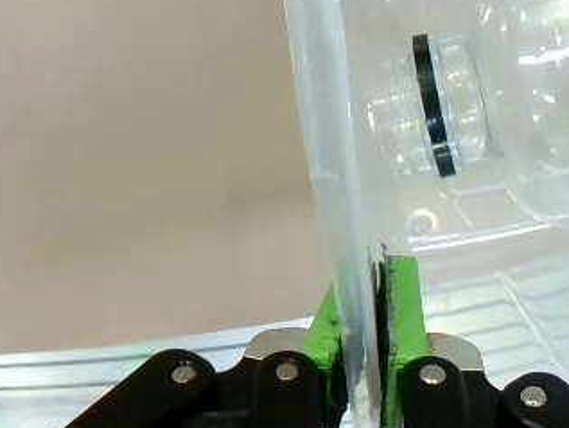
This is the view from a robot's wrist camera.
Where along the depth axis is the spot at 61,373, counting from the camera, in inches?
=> ~24.2 inches
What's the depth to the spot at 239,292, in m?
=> ~0.401 metres
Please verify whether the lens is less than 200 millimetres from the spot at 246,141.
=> no
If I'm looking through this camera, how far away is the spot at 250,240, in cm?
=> ~38.5 centimetres
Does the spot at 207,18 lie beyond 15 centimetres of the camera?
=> yes
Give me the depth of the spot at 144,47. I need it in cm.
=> ~33.0 centimetres
